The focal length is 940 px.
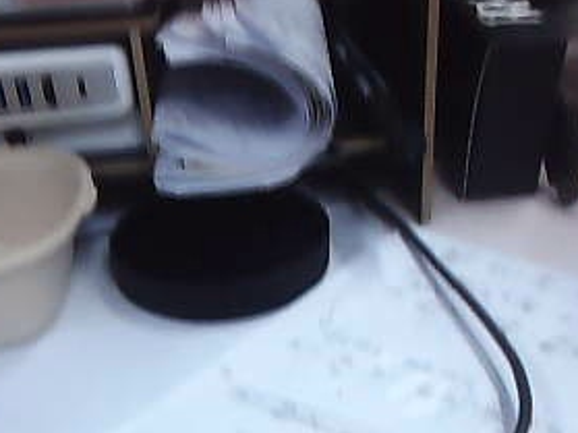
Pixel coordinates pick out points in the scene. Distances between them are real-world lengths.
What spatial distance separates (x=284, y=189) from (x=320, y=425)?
14.3cm

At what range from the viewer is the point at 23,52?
41.9 centimetres

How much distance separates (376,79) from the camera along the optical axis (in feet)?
1.463

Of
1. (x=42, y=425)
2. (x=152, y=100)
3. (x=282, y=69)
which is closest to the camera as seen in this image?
(x=42, y=425)

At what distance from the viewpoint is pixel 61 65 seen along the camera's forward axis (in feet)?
1.375

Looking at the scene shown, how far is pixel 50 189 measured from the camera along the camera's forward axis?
433 millimetres

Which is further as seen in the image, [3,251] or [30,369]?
[3,251]

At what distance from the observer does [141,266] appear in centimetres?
40.2

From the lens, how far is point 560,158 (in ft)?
1.540

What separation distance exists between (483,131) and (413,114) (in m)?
0.037

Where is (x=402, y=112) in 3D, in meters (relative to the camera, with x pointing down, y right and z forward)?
(-0.046, 0.051, 0.436)

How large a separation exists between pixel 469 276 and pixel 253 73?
129 mm

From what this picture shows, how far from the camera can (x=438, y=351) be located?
0.366 m

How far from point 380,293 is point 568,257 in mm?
88

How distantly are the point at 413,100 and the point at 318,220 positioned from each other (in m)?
0.074

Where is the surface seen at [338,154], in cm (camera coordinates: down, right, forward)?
(-2.8, 2.3, 44.3)

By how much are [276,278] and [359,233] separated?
74 millimetres

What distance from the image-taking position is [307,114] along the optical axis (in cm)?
40.2

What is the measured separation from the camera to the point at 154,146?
43.4 centimetres

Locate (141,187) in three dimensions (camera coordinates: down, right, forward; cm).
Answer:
(-1.4, -7.2, 46.0)

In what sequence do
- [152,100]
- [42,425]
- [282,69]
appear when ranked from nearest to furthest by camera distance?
1. [42,425]
2. [282,69]
3. [152,100]

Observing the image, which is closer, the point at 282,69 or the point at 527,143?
the point at 282,69

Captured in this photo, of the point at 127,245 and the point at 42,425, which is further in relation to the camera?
the point at 127,245
